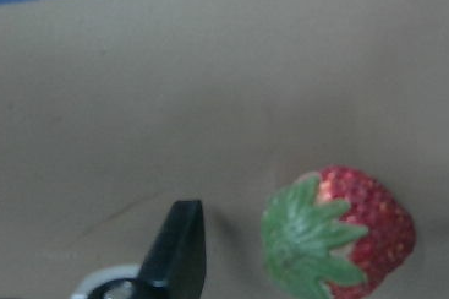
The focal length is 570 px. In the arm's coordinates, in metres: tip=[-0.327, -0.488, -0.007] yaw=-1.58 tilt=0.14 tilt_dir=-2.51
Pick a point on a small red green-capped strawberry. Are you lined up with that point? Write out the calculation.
Small red green-capped strawberry: pixel (337, 230)
Where the gripper would land: (350, 221)
Gap right in the image ≈ -0.006 m
Gap up in the image ≈ 0.011 m
Image right, in the arm's axes = (cos(yaw), sin(yaw)) = (cos(-1.58), sin(-1.58)) = (-0.009, -1.000)
Image up, in the arm's axes = (-sin(yaw), cos(yaw)) = (1.000, -0.009)
Move = gap right × image right + gap up × image up = -0.006 × (-0.009, -1.000) + 0.011 × (1.000, -0.009) = (0.011, 0.006) m
Target = tip + move = (-0.327, -0.488) + (0.011, 0.006) = (-0.316, -0.482) m
Distance to move = √(0.011² + 0.006²) = 0.013 m
Lined up (within 0.02 m)? 0.013 < 0.02, so yes
